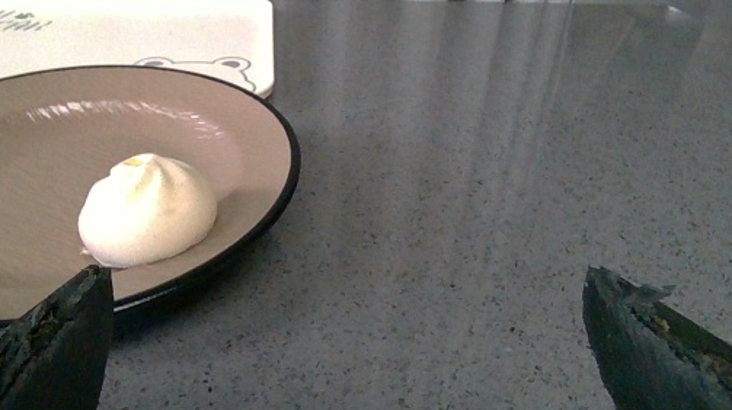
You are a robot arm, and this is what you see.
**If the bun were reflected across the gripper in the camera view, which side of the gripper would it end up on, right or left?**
right

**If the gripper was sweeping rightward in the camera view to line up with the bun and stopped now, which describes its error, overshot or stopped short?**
overshot

